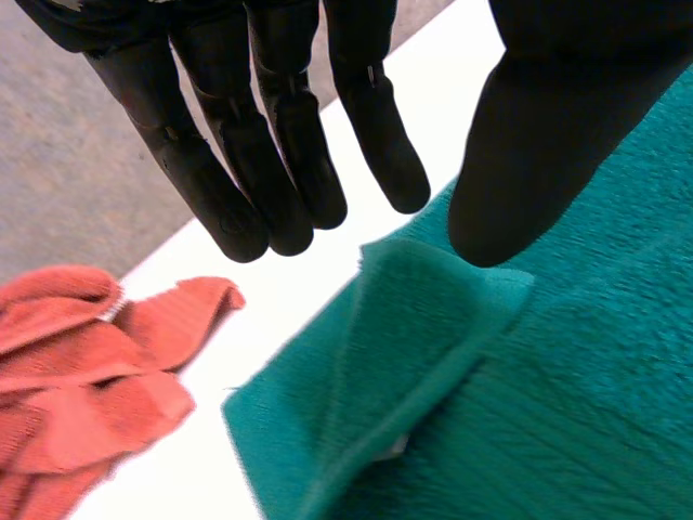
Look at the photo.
How far into the scene is pixel 57,504, counting from the camera in mm? Roughly is fine. Don't use digits.
Answer: Two hundred forty-seven millimetres
Give me the range from the camera to pixel 61,481. Answer in mm. Roughly is fine. Don't use digits.
Answer: Two hundred fifty-one millimetres
How far is pixel 57,504 from pixel 61,481 in mm? Roughly is fine. Don't use digits.
Answer: Twelve millimetres
